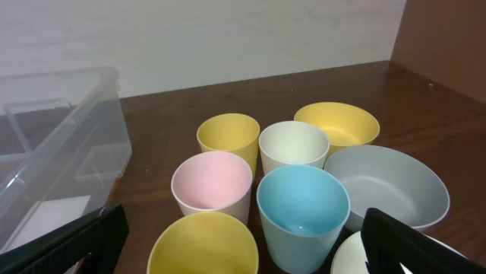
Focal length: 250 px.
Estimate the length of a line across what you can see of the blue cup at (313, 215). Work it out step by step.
Actual size ≈ 7.1 cm
Endpoints: (262, 227), (349, 208)
Apparent size = √((349 − 262)² + (227 − 208)²) = 89 px
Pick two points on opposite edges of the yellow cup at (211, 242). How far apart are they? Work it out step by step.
Actual size ≈ 7.2 cm
Endpoints: (156, 242), (255, 242)
Apparent size = 255 − 156 = 99 px
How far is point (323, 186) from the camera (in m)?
0.231
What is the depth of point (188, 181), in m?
0.257
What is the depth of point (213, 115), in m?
0.495
